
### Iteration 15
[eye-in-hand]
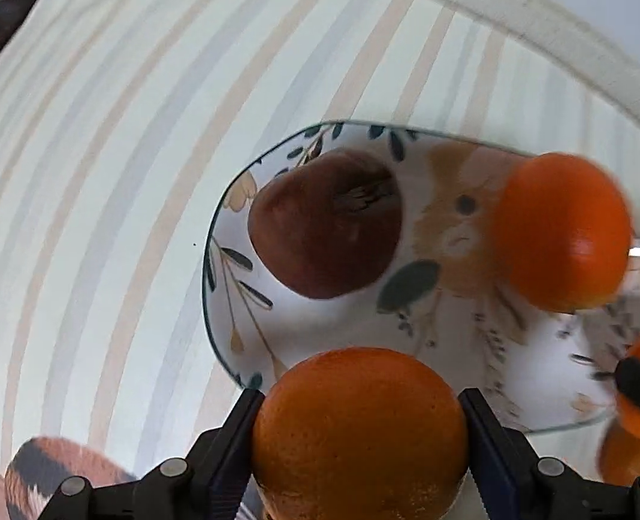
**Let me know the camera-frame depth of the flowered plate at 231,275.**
16.9 cm

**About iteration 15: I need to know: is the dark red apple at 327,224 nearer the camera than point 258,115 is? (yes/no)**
yes

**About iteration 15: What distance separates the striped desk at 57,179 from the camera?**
19.6 cm


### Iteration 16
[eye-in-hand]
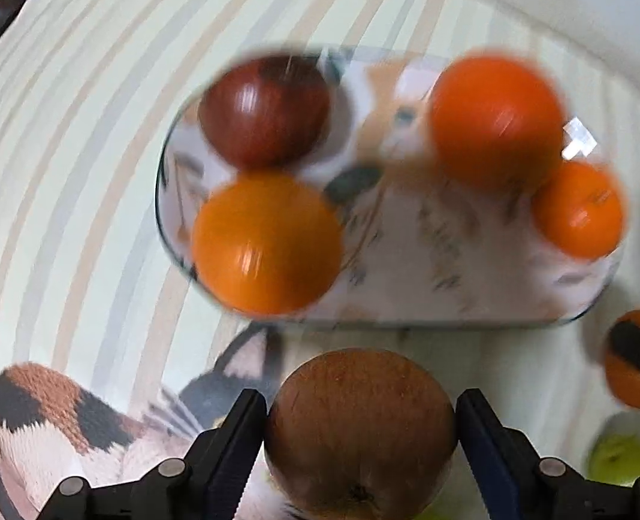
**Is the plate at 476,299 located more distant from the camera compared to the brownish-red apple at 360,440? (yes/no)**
yes

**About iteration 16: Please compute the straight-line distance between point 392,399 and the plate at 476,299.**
10.7 cm

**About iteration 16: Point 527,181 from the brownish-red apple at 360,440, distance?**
13.9 cm

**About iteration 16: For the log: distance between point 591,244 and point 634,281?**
10.6 cm

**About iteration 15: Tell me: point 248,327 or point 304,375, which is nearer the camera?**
point 304,375

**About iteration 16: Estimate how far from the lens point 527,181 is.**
15.1 cm

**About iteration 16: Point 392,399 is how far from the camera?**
9.1 cm

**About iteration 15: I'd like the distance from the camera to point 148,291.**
18.6 cm

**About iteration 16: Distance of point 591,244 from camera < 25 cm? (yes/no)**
yes

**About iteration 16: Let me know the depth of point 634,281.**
20.2 cm

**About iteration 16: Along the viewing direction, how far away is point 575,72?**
23.9 cm

